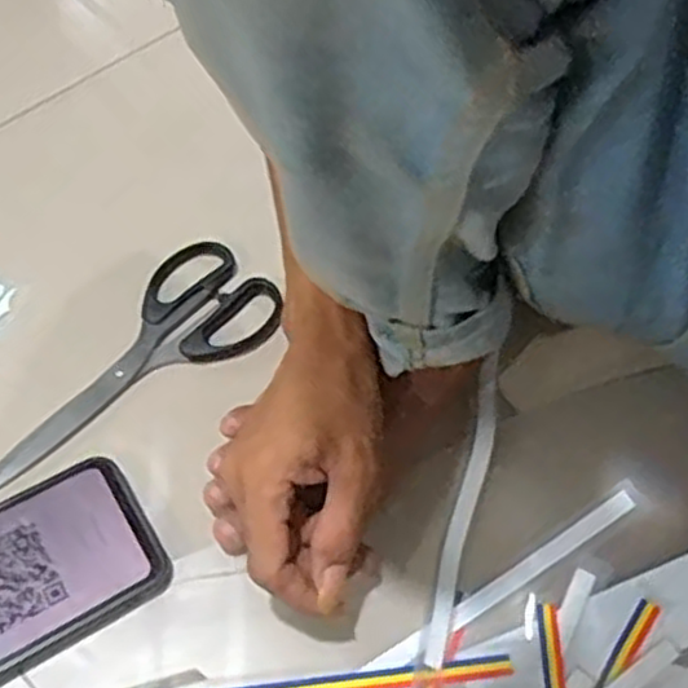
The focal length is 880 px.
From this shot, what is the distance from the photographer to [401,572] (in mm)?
467

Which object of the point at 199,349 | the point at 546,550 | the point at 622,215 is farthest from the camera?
the point at 199,349

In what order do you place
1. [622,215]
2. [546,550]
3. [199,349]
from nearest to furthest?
[622,215]
[546,550]
[199,349]

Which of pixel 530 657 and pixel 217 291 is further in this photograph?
pixel 217 291

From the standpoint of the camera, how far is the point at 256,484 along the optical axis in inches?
15.76

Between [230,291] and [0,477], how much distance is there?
174 mm

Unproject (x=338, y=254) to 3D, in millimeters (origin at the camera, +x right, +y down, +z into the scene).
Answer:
(-2, -28, 271)

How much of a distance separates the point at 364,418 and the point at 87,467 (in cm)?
16.3

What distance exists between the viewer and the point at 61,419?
49.3 cm

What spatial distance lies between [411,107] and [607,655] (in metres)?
0.341

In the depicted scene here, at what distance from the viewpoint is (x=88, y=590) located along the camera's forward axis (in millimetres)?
436

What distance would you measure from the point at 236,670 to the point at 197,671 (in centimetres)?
1.9

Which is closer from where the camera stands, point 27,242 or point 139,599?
point 139,599

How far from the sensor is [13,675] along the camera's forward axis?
16.58 inches

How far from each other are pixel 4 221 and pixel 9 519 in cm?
20.7

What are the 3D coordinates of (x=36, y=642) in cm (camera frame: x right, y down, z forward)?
(-14.8, 14.3, 42.4)

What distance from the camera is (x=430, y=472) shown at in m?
0.486

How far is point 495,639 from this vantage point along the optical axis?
45.6cm

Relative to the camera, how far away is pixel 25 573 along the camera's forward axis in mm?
439

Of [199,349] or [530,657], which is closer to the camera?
[530,657]

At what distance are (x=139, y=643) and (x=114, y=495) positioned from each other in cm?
7.5

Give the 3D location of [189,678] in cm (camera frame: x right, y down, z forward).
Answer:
(-7.5, 16.1, 42.9)

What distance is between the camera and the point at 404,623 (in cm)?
45.4
